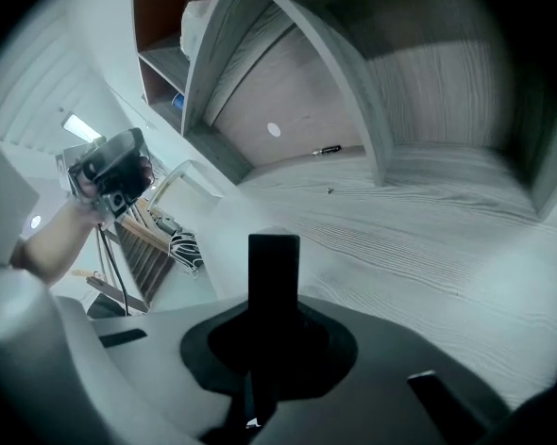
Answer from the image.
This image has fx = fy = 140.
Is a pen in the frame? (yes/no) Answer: yes
